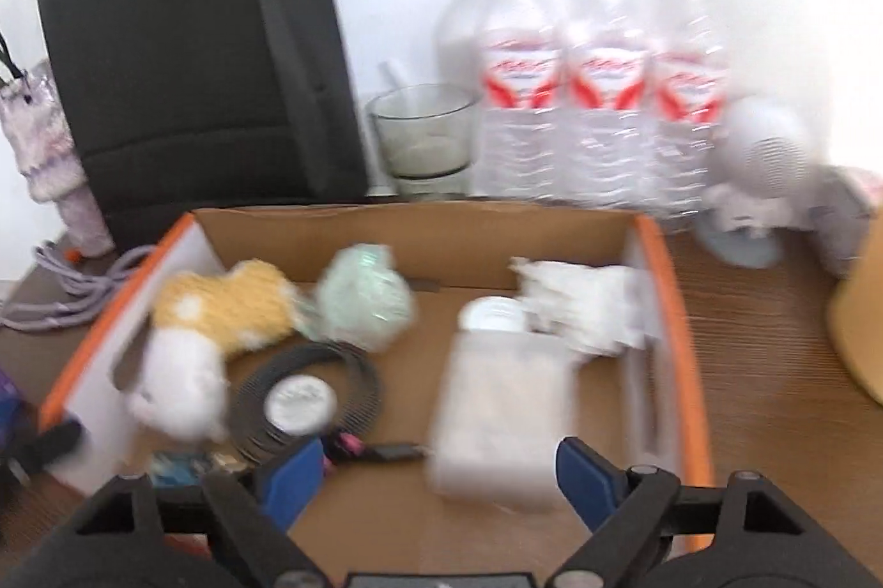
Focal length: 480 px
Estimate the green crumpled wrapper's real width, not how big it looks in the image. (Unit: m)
roughly 0.063 meters
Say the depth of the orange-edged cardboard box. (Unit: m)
It's about 0.237 meters away.
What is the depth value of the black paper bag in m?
The camera is 0.261 meters from the black paper bag.
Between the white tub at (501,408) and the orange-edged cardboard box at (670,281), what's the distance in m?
Best guess: 0.115 meters.
